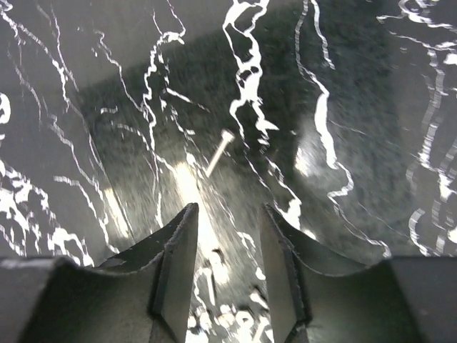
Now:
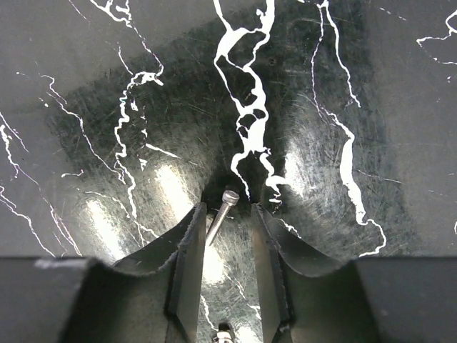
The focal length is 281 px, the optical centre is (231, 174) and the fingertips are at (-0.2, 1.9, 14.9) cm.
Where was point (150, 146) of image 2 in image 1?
[170, 91]
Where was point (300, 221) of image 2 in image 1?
[282, 160]
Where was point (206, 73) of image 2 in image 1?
[216, 36]
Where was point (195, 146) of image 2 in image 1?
[204, 92]
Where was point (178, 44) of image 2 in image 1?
[197, 12]
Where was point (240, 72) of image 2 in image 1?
[242, 36]
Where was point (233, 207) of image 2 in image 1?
[229, 144]
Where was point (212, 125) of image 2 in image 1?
[218, 77]
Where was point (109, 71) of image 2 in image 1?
[145, 30]
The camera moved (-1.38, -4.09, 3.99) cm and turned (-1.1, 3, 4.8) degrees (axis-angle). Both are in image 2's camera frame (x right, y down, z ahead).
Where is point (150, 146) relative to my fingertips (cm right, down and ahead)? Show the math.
In image 1: (170, 91)
Lens distortion: small
With the camera's turn undone = (170, 91) rotated by (1.1, -3, -4.8) degrees = (147, 90)
Parallax in y = 90 − 146 = -56 px
Pixels from centre = 90 − 174 = -84 px
Depth = (focal length × move down − pixels from centre × move ahead) / parallax = (281 × (-4.09) − (-84) × 3.99) / (-56) = (-1149.29 − (-335.16)) / (-56) = -814.13 / (-56) = 14.5 cm
Right of the camera = (x − centre x) × depth / focal length = (150 − 231) × 14.5 / 281 = -4.2 cm
Down from the camera = (y − centre y) × depth / focal length = (146 − 174) × 14.5 / 281 = -1.4 cm
Offset = (right, down, depth) − fingertips = (-4.2, -1.4, 14.5) − (-0.2, 1.9, 14.9) = (-4.0, -3.3, -0.4) cm
If I closed now, would that point be between the fingertips? no
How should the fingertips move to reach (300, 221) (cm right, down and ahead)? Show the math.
In image 1: (282, 160)
Lens distortion: small
With the camera's turn undone = (282, 160) rotated by (1.1, -3, -4.8) degrees = (265, 151)
Parallax in y = 151 − 221 = -70 px
Pixels from centre = 151 − 174 = -23 px
Depth = (focal length × move down − pixels from centre × move ahead) / parallax = (281 × (-4.09) − (-23) × 3.99) / (-70) = (-1149.29 − (-91.77)) / (-70) = -1057.52 / (-70) = 15.1 cm
Right of the camera = (x − centre x) × depth / focal length = (300 − 231) × 15.1 / 281 = 3.7 cm
Down from the camera = (y − centre y) × depth / focal length = (221 − 174) × 15.1 / 281 = 2.5 cm
Offset = (right, down, depth) − fingertips = (3.7, 2.5, 15.1) − (-0.2, 1.9, 14.9) = (3.9, 0.6, 0.2) cm
If I closed now, would that point be between the fingertips? maybe
